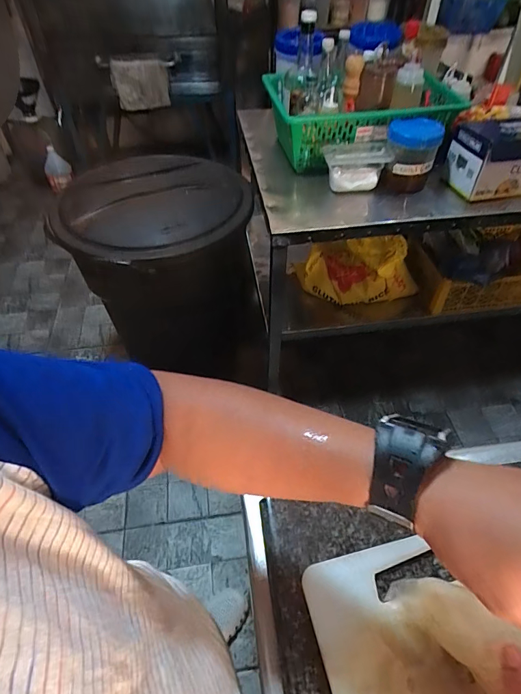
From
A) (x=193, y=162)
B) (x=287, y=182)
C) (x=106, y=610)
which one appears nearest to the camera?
(x=106, y=610)

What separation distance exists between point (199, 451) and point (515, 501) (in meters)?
0.193

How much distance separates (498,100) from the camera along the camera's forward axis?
119.1 centimetres

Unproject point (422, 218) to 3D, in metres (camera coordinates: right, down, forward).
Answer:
(0.417, -0.329, 1.033)

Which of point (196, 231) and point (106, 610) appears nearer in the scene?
point (106, 610)

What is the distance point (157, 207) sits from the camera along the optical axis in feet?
3.757

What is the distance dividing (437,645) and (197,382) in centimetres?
33.1

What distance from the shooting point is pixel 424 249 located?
1368 millimetres

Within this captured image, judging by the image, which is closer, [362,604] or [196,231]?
[362,604]

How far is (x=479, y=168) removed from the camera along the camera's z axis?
1.023 m

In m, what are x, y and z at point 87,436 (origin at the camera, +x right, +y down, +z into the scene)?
(-0.105, 0.054, 0.244)

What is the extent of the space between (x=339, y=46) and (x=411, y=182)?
0.394 m

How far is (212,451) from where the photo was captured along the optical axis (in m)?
0.286

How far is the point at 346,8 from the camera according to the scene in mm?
2038

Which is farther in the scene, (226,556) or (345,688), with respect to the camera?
(226,556)

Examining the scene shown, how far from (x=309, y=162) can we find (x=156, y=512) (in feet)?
3.905

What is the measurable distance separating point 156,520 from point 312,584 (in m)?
1.030

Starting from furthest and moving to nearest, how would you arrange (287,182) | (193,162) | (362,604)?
(193,162), (287,182), (362,604)

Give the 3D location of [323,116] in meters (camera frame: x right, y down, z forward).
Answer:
(0.162, -0.599, 1.045)

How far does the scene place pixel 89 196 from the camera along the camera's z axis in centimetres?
119.5

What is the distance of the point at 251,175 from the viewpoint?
1292mm

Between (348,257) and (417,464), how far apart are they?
1178 mm

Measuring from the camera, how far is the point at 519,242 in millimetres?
1516
